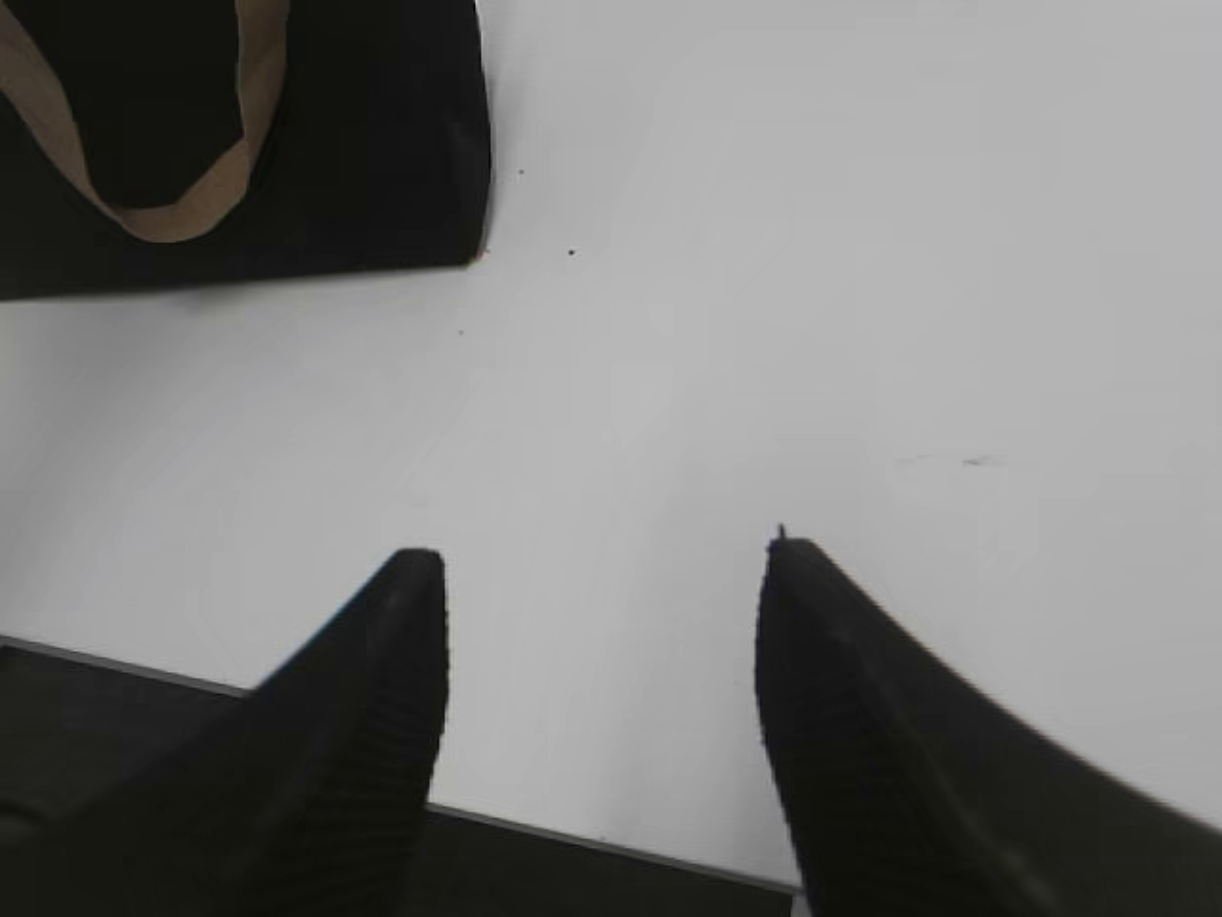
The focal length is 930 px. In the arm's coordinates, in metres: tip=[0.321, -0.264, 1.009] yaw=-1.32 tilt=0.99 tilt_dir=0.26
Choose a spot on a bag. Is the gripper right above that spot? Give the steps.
Bag: pixel (193, 142)
Spot straight below the gripper: (610, 883)
Gap right in the image ≈ -0.181 m
Gap up in the image ≈ 0.293 m
Image right, in the arm's axes = (cos(yaw), sin(yaw)) = (cos(-1.32), sin(-1.32)) = (0.248, -0.969)
Image up, in the arm's axes = (-sin(yaw), cos(yaw)) = (0.969, 0.248)
Move = gap right × image right + gap up × image up = -0.181 × (0.248, -0.969) + 0.293 × (0.969, 0.248) = (0.239, 0.248) m
Goal = tip + move = (0.321, -0.264) + (0.239, 0.248) = (0.560, -0.016) m
Distance to move = √(0.239² + 0.248²) = 0.344 m
Lined up (within 0.02 m)? 0.344 ≥ 0.02, so no
